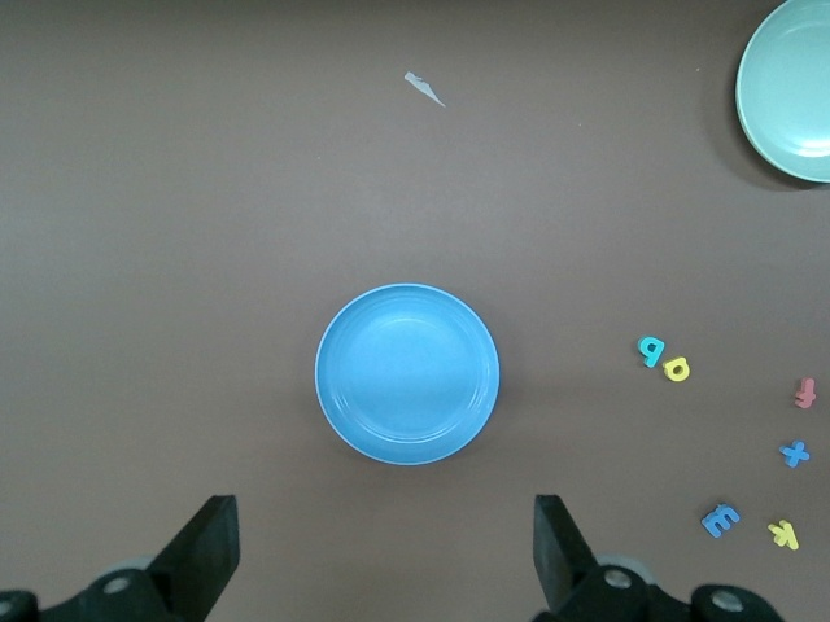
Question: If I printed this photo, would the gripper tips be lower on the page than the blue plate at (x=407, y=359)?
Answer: Yes.

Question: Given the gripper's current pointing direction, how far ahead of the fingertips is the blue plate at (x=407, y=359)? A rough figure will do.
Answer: 39 centimeters.

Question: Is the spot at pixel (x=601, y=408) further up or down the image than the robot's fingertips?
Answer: Up.

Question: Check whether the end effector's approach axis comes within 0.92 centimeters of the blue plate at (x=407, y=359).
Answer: No.

